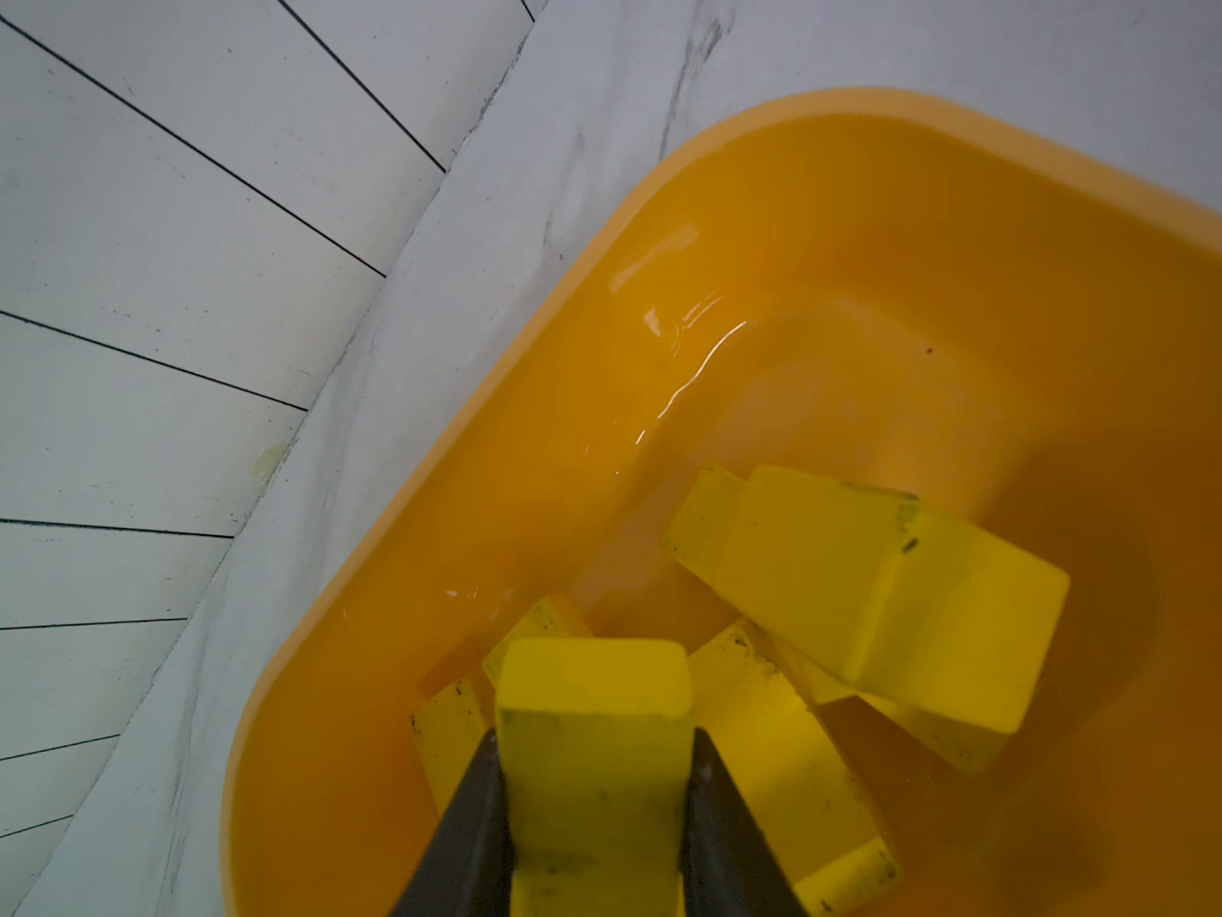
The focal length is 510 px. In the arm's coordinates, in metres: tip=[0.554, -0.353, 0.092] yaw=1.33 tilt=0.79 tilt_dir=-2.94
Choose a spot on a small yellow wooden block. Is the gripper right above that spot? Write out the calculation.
Small yellow wooden block: at (591, 680)
Where the gripper would land: (587, 751)
Offset right in the picture: about 0.010 m
Offset up in the picture: about 0.015 m
Picture right, in the arm's axes = (cos(yaw), sin(yaw)) = (cos(1.33), sin(1.33)) = (0.238, 0.971)
Picture up, in the arm's axes = (-sin(yaw), cos(yaw)) = (-0.971, 0.238)
Move = offset right * picture right + offset up * picture up = 0.010 * (0.238, 0.971) + 0.015 * (-0.971, 0.238) = (-0.012, 0.013) m
New position = tip + move = (0.554, -0.353) + (-0.012, 0.013) = (0.542, -0.340) m
Distance to move = sqrt((-0.012)^2 + 0.013^2) = 0.018 m
Lined up (within 0.02 m)? 0.018 < 0.02, so yes
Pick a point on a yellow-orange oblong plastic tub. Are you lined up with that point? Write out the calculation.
Yellow-orange oblong plastic tub: at (861, 118)
Where the gripper would land: (587, 751)
Offset right in the picture: about 0.059 m
Offset up in the picture: about 0.115 m
Picture right, in the arm's axes = (cos(yaw), sin(yaw)) = (cos(1.33), sin(1.33)) = (0.238, 0.971)
Picture up, in the arm's axes = (-sin(yaw), cos(yaw)) = (-0.971, 0.238)
Move = offset right * picture right + offset up * picture up = 0.059 * (0.238, 0.971) + 0.115 * (-0.971, 0.238) = (-0.098, 0.085) m
New position = tip + move = (0.554, -0.353) + (-0.098, 0.085) = (0.456, -0.268) m
Distance to move = sqrt((-0.098)^2 + 0.085^2) = 0.130 m
Lined up (within 0.02 m)? 0.130 >= 0.02, so no
